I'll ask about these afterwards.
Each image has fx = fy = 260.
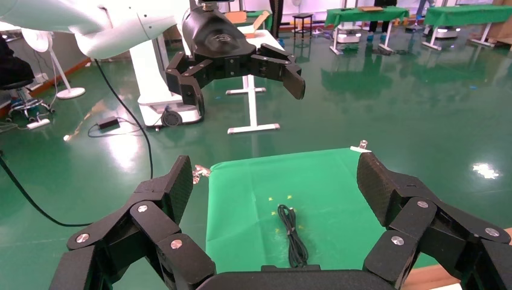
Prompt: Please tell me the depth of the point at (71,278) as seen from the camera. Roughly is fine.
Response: That's 71 mm.

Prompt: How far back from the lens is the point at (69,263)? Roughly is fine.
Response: Somewhere near 76 mm.

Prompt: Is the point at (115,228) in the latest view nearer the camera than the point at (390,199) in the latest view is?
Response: yes

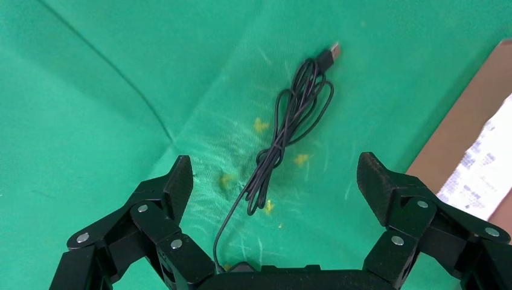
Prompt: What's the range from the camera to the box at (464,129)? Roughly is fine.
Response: Approximately 304 mm.

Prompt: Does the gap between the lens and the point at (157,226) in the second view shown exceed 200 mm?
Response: no

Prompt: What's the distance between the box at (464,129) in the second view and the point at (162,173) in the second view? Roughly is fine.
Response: Looks like 336 mm.

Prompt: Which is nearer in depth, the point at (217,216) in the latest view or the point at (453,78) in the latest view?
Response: The point at (217,216) in the latest view.

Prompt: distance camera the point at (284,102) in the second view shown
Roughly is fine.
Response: It's 246 mm away.

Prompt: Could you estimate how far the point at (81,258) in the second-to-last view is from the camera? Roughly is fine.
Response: That's 77 mm.

